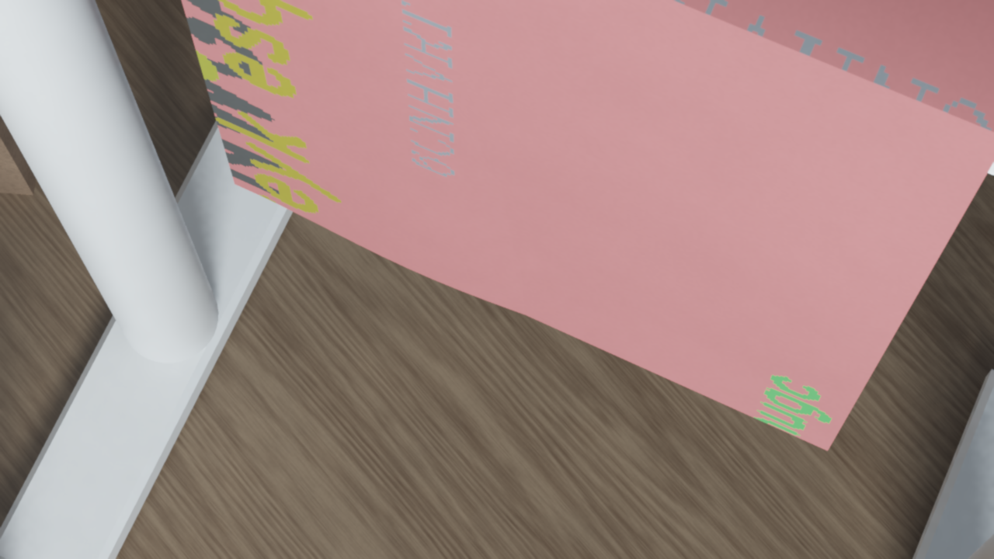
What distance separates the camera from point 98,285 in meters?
0.564

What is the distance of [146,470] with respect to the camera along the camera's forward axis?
0.610 metres

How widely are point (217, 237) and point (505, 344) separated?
0.085 meters

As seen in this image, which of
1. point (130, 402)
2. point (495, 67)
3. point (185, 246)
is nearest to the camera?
point (495, 67)

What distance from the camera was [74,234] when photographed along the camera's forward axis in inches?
20.52

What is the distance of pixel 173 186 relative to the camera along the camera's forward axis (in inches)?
25.45

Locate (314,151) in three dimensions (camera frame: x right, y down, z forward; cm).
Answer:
(-3.0, -2.1, 37.1)

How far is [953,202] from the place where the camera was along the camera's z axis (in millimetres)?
283

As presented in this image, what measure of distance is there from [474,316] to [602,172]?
0.312 meters

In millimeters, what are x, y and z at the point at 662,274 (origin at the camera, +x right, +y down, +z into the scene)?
(26, -1, 351)

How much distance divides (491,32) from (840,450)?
348mm

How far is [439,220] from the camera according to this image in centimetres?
37.3

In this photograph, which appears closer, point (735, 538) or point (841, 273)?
point (841, 273)

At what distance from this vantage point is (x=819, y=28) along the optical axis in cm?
26.5

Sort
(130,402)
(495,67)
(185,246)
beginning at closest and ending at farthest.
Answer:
1. (495,67)
2. (185,246)
3. (130,402)

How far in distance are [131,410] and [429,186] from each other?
27.3 cm

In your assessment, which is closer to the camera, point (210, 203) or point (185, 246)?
point (185, 246)

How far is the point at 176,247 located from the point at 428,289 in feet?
0.348

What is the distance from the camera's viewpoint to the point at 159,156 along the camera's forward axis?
0.649 meters

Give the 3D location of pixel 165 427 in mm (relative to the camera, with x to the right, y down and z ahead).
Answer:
(-90, 40, 613)

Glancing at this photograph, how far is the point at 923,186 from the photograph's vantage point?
28.2 centimetres

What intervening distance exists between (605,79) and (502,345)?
340 mm

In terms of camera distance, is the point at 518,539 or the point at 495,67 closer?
the point at 495,67
